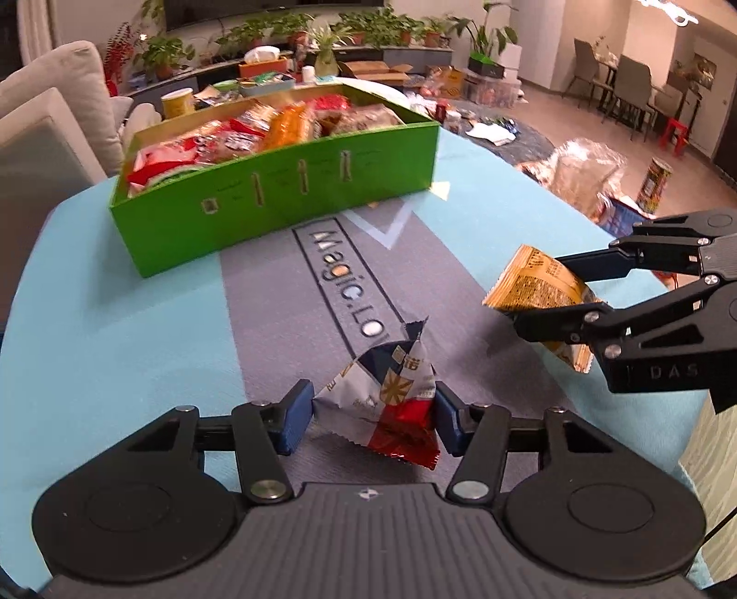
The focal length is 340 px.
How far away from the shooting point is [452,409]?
0.364ft

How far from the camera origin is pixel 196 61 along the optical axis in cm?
160.2

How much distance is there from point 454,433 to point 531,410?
3.52 inches

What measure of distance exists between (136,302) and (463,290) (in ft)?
0.770

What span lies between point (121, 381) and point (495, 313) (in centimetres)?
24.2

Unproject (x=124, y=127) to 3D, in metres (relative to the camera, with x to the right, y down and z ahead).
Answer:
(-0.583, -0.432, 0.586)

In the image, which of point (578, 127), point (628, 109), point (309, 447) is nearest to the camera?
point (309, 447)

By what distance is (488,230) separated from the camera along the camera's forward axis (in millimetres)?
274

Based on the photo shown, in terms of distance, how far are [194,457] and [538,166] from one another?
2.215 feet

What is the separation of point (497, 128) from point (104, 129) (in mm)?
1004

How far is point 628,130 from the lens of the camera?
2.827 meters

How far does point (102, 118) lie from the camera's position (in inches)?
14.76

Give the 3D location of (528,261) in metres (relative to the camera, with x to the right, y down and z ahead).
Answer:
(0.093, -0.028, 0.185)

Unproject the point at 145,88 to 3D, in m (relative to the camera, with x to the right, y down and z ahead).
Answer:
(-1.370, -1.354, 1.466)

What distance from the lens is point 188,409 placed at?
91 millimetres

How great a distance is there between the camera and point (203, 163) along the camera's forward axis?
0.250 meters

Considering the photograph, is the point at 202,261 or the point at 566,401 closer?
the point at 566,401

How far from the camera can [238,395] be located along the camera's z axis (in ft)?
0.560

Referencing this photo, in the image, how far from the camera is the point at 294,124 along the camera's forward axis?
25.1cm

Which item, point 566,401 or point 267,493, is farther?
point 566,401

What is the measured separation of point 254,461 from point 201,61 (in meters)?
2.495

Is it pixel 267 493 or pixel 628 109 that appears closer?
pixel 267 493

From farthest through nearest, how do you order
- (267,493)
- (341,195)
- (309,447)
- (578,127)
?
(578,127)
(341,195)
(309,447)
(267,493)
